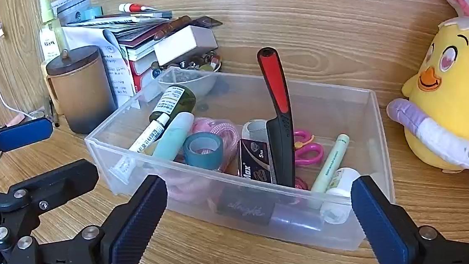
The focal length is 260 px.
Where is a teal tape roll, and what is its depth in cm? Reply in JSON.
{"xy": [196, 156], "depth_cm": 22.8}
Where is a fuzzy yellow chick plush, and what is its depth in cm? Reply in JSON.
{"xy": [455, 112], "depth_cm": 19.3}
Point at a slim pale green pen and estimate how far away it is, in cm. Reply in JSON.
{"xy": [337, 152], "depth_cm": 27.0}
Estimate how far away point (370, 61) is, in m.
0.35
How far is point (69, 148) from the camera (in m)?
0.30
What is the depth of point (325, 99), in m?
0.29
